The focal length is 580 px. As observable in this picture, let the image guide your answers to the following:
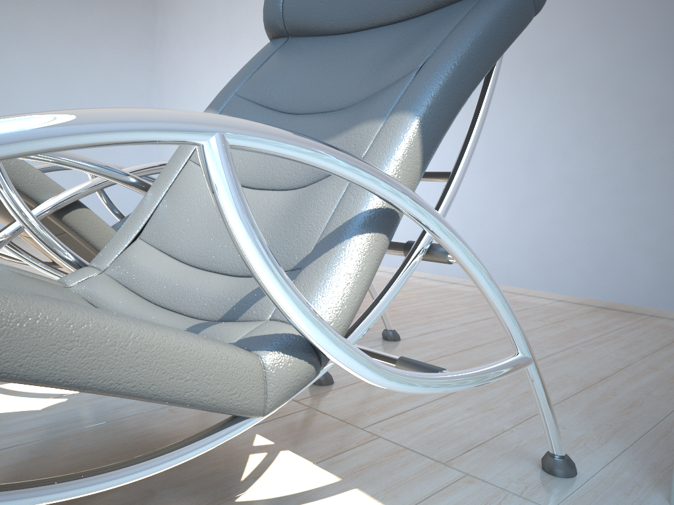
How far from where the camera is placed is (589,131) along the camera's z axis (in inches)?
130

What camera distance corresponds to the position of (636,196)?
3.15 m

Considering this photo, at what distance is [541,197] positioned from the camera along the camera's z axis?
3.52 metres

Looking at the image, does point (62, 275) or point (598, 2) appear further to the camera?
point (598, 2)

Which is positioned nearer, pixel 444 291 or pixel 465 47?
pixel 465 47

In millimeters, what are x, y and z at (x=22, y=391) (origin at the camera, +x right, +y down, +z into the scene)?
(-886, 393, 1646)

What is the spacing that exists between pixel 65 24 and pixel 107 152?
4.38 feet

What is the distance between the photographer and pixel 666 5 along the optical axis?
3.00 metres

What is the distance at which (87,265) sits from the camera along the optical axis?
49.4 inches

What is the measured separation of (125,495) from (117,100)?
6016 mm

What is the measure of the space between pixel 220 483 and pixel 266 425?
0.99 feet

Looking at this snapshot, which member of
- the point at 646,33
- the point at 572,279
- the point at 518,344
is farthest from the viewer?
the point at 572,279

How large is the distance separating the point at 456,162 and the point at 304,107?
1.24 feet

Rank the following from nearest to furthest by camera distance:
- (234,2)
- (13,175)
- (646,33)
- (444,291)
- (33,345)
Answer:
(33,345), (13,175), (646,33), (444,291), (234,2)

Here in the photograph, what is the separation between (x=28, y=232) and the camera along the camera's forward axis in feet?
3.85

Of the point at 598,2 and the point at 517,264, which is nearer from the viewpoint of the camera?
the point at 598,2

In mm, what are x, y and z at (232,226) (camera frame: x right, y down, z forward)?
(-107, -27, 599)

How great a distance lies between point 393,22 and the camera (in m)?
1.24

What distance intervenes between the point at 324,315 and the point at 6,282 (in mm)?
556

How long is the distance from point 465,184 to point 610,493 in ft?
9.39

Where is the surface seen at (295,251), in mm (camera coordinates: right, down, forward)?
(-64, -2, 892)

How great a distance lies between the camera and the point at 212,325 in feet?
2.76

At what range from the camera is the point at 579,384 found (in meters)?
1.91
